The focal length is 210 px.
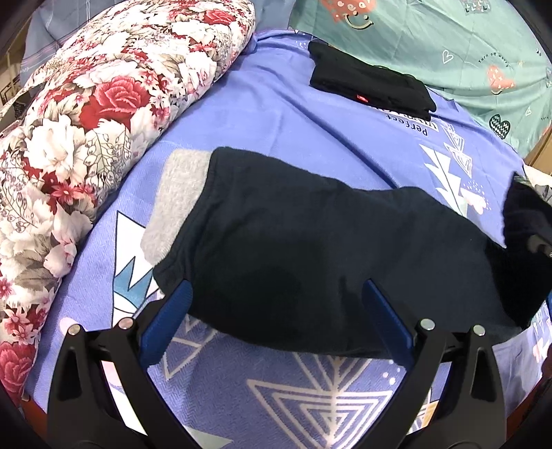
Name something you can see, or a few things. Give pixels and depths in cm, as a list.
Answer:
- dark navy fleece pants (311,242): 14.7 cm
- small red tag (362,98): 30.1 cm

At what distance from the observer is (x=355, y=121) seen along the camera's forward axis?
28.3cm

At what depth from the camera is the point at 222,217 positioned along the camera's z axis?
141mm

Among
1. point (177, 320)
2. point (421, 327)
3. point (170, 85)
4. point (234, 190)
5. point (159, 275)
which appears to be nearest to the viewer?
point (421, 327)

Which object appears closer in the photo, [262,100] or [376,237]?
[376,237]

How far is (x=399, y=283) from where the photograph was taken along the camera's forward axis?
0.450ft

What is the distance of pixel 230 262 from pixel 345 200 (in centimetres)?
10.6

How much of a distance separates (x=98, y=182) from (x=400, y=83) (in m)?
0.522

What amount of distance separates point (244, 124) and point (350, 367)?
0.939ft

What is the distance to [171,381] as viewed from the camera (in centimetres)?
9.6

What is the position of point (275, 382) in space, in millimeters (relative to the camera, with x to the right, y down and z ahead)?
(0, 102, 104)

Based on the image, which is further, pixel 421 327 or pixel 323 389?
pixel 323 389

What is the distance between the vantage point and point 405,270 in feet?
0.468

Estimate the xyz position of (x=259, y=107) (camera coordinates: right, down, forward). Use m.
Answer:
(-0.023, -0.164, 0.280)

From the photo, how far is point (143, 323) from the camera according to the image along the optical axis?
67 mm

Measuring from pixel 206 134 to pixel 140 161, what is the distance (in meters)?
0.089

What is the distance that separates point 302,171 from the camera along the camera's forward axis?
0.567ft

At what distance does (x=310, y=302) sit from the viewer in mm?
125
